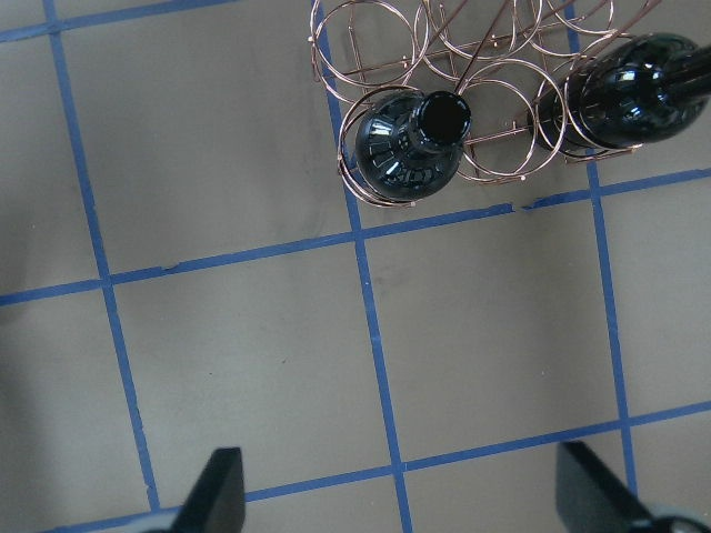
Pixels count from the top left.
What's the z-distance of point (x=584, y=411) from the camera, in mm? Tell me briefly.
The range from the camera to point (x=584, y=411) is 525 millimeters.

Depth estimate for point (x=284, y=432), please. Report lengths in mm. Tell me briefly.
From the lens, point (x=284, y=432) is about 512 millimeters away.

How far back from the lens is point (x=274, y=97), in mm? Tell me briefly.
Point (x=274, y=97) lies at roughly 483 millimeters from the camera.

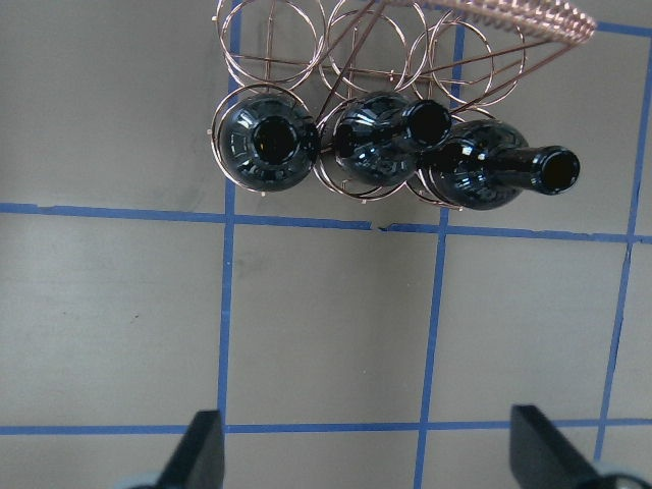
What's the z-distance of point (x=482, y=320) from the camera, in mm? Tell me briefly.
The range from the camera to point (x=482, y=320) is 558 millimeters.

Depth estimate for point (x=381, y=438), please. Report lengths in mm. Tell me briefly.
From the lens, point (x=381, y=438) is about 562 millimeters away.

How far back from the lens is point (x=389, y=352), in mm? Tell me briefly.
Point (x=389, y=352) lies at roughly 548 millimeters from the camera.

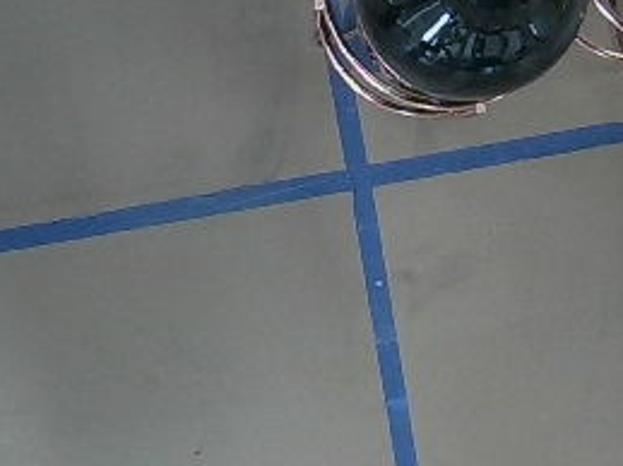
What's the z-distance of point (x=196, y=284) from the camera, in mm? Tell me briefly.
The range from the camera to point (x=196, y=284) is 498 millimeters.

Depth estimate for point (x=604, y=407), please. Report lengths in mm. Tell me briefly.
From the lens, point (x=604, y=407) is about 502 millimeters away.

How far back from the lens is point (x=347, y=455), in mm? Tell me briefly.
Point (x=347, y=455) lies at roughly 504 millimeters from the camera.

